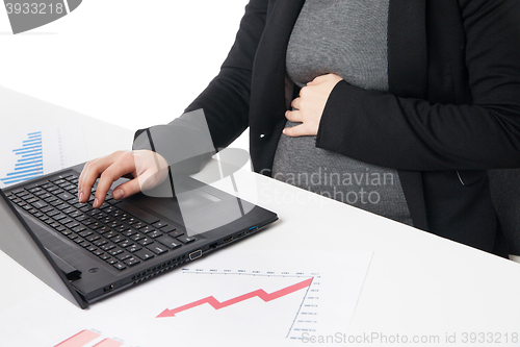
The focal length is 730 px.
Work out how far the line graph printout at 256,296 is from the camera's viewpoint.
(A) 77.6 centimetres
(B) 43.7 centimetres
(A) 77.6 centimetres
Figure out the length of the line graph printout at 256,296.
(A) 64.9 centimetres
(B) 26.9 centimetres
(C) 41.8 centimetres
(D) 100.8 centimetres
(B) 26.9 centimetres
